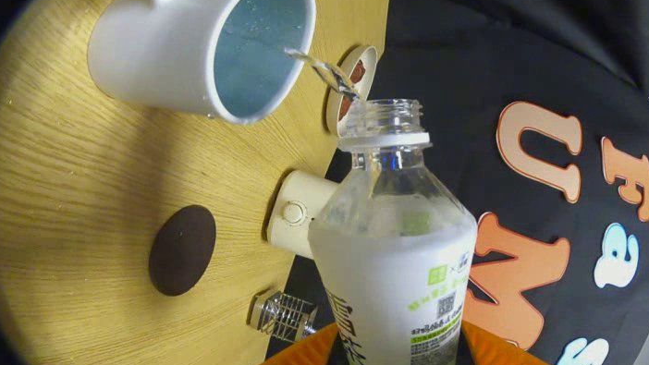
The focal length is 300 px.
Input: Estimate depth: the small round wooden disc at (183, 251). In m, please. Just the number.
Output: 0.229
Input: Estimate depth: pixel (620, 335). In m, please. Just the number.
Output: 0.480
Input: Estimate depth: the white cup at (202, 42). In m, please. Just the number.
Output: 0.059
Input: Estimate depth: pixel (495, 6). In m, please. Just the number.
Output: 0.683
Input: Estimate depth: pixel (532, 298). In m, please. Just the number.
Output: 0.548
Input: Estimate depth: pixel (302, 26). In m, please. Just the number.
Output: 0.097
